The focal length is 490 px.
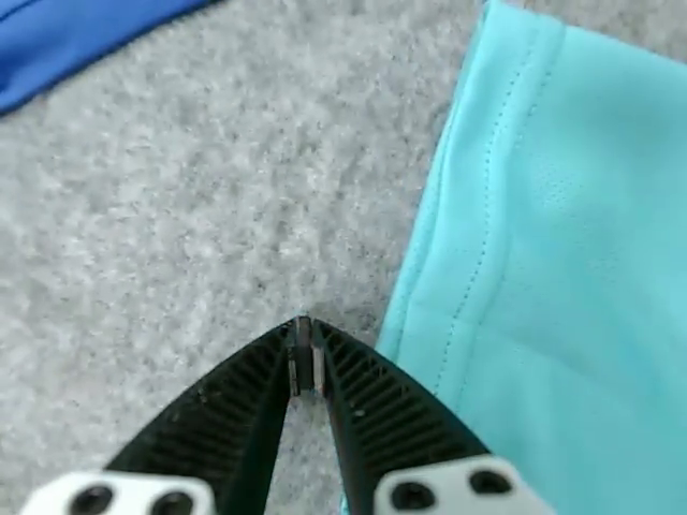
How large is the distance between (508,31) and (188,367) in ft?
0.39

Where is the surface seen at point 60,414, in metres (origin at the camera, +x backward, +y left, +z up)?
(-0.131, 0.073, -0.044)

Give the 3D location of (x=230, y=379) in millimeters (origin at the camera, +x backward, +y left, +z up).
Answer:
(-101, 21, -27)

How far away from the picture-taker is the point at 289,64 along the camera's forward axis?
12.4 cm

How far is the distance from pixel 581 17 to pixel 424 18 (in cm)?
4.0

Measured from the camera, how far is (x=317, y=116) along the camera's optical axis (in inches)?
4.93

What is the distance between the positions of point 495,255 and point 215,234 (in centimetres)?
7.2

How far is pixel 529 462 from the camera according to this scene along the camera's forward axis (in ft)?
0.41

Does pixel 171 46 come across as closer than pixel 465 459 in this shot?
No

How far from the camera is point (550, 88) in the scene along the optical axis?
0.12 metres

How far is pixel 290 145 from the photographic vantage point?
126 millimetres

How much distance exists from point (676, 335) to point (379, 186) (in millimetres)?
86

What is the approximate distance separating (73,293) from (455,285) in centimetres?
10.0

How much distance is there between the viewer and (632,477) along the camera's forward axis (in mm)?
128

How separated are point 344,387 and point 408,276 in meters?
0.04

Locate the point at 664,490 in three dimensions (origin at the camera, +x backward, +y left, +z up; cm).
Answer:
(-12.9, -8.9, -6.4)

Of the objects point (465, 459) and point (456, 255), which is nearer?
point (465, 459)

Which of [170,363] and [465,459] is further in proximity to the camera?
[170,363]

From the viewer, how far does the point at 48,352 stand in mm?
130

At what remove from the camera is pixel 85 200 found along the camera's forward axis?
0.13 m

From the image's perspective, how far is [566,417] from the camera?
12.5cm
